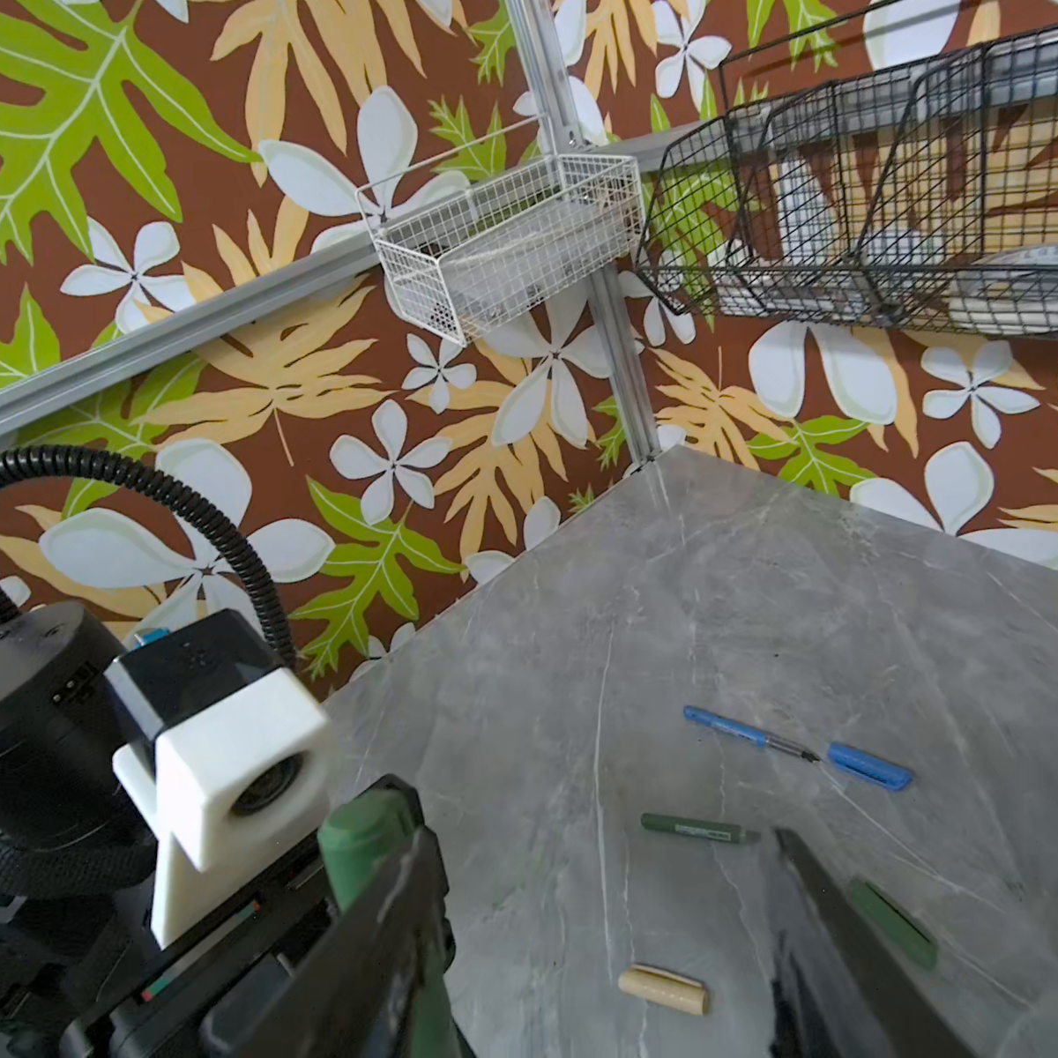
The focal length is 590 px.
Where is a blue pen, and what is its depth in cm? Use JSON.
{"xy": [706, 718], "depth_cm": 53.6}
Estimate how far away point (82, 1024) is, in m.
0.150
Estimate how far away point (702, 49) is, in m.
0.553
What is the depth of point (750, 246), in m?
0.599
